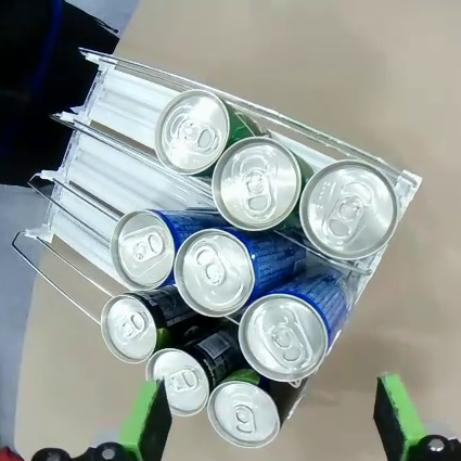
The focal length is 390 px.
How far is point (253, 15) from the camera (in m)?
0.34
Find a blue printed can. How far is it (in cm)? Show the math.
Pixel: (226, 266)
Edge pixels: (215, 229), (257, 296)
Apparent size = √((257 − 215)² + (296 − 229)²) = 79 px
Actual size ≈ 4.6 cm
Depth = focal length × actual size ÷ apparent size = 390 × 4.6 ÷ 79 = 22.7 cm
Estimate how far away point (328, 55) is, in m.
0.32
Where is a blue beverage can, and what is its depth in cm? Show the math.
Pixel: (291, 325)
Edge pixels: (277, 287), (322, 360)
Apparent size = √((322 − 277)² + (360 − 287)²) = 86 px
Actual size ≈ 4.8 cm
Depth = focal length × actual size ÷ apparent size = 390 × 4.8 ÷ 86 = 21.8 cm
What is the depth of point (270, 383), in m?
0.25
